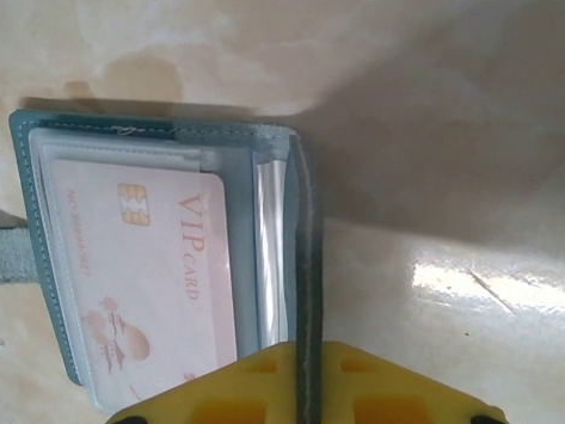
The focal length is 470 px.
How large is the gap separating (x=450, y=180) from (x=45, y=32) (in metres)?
0.119

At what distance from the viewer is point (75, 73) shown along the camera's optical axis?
5.36 inches

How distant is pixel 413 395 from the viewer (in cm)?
7.0

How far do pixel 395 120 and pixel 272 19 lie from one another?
3.8 centimetres

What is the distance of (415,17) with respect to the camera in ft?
0.321

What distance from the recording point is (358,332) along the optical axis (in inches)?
5.26

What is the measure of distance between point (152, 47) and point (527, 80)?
3.63 inches

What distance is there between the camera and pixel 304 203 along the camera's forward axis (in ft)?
0.375

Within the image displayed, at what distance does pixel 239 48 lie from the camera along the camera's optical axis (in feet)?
0.377

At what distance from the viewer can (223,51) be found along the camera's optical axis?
0.384 feet

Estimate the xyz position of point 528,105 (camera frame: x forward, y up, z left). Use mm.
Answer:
(96, 23, -52)

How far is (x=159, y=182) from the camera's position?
0.122 m

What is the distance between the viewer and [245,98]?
12.0 centimetres

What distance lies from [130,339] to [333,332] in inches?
2.43

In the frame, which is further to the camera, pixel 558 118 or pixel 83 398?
pixel 83 398

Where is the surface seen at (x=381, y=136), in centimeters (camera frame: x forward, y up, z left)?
(11.0, 1.8, -2.4)

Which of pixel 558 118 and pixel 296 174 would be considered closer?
pixel 558 118

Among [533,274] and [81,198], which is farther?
[81,198]

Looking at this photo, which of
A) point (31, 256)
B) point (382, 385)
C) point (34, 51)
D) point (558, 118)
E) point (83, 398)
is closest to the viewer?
point (382, 385)

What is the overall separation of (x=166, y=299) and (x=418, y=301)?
6.9 centimetres

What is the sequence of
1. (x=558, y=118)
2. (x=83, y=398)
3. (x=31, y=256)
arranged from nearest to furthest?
(x=558, y=118) < (x=31, y=256) < (x=83, y=398)

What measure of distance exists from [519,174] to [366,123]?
0.036m

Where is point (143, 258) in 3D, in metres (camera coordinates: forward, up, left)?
(0.133, -0.013, 0.038)
